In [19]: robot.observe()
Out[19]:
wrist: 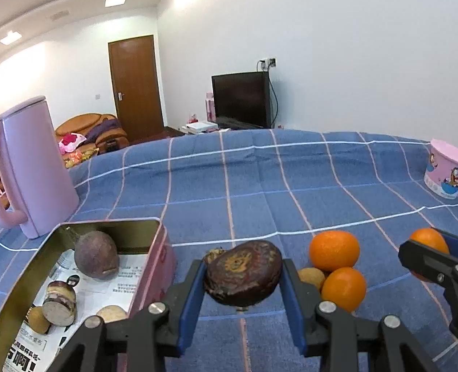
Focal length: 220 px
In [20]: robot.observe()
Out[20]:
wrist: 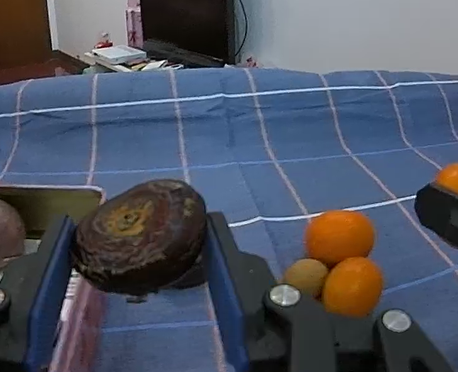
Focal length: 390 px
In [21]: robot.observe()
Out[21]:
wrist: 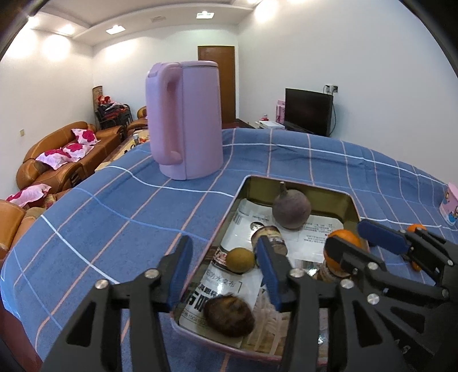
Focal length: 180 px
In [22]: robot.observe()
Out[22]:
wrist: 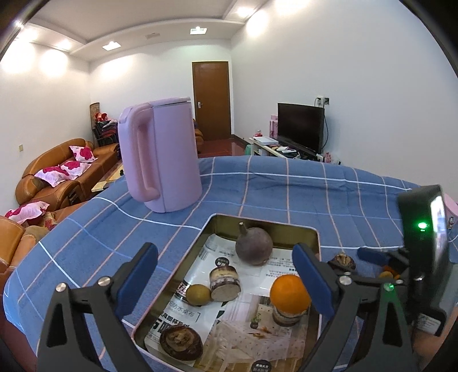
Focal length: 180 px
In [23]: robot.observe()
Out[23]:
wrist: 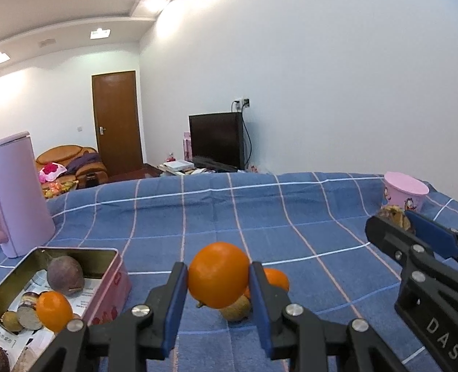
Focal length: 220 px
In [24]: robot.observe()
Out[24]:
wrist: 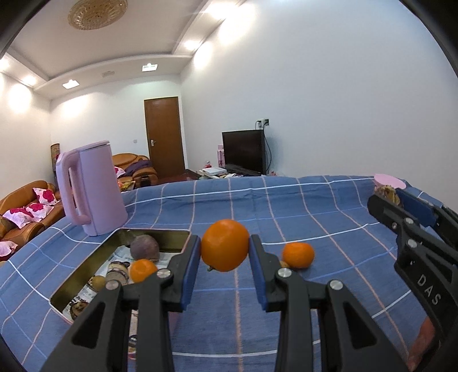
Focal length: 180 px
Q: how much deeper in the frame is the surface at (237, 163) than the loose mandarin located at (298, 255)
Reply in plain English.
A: The surface at (237, 163) is more remote from the camera than the loose mandarin located at (298, 255) by 1.826 m.
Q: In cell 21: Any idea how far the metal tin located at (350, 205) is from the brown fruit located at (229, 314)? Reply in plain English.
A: From the metal tin located at (350, 205) to the brown fruit located at (229, 314) it is 0.190 m.
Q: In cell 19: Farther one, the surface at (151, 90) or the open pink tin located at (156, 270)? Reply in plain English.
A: Comparing the surface at (151, 90) with the open pink tin located at (156, 270), the object at greater depth is the surface at (151, 90).
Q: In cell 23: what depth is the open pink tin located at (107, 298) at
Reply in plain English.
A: The open pink tin located at (107, 298) lies at roughly 0.164 m from the camera.
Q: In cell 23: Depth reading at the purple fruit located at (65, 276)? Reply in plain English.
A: From the look of it, the purple fruit located at (65, 276) is 0.182 m from the camera.
